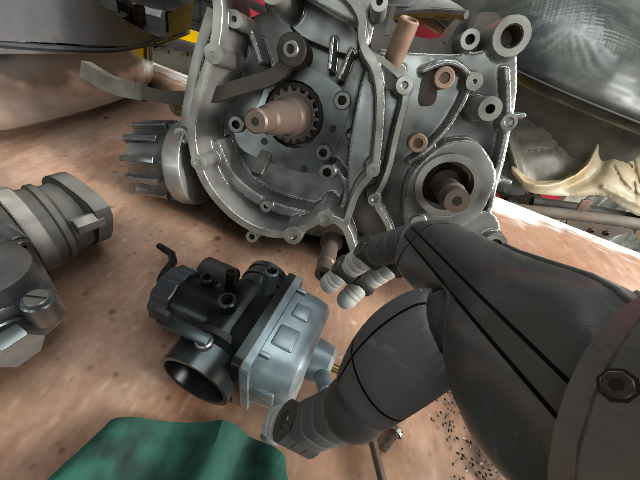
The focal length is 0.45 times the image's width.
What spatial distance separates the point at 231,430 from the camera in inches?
5.77

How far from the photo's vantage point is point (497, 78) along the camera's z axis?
0.617 feet

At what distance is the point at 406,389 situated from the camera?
72 millimetres

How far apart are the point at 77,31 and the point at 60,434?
0.276 metres

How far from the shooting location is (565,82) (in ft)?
1.452

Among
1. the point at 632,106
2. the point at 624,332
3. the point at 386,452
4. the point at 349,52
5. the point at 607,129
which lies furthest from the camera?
the point at 607,129

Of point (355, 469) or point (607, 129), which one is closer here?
point (355, 469)

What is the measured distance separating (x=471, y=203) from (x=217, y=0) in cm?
19.8

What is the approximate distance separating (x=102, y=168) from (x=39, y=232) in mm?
121

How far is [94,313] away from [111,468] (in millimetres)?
85

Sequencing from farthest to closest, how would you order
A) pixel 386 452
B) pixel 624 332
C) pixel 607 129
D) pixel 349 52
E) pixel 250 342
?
pixel 607 129 > pixel 349 52 > pixel 386 452 > pixel 250 342 > pixel 624 332

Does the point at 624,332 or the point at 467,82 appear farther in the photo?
the point at 467,82

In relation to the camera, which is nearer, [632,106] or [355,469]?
[355,469]

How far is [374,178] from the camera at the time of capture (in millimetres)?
224

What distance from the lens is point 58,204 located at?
170mm

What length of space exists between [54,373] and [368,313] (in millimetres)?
188

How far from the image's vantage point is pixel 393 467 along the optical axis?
0.539ft

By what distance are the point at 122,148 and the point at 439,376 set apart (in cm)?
32.5

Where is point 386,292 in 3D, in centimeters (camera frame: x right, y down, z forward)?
(5.5, 4.4, 25.2)

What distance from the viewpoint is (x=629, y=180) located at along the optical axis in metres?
0.617

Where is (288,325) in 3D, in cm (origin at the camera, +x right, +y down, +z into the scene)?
(-1.6, 4.3, 15.2)

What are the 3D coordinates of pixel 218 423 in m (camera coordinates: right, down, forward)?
(-0.049, 0.089, 0.147)

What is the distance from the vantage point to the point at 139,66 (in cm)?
33.6
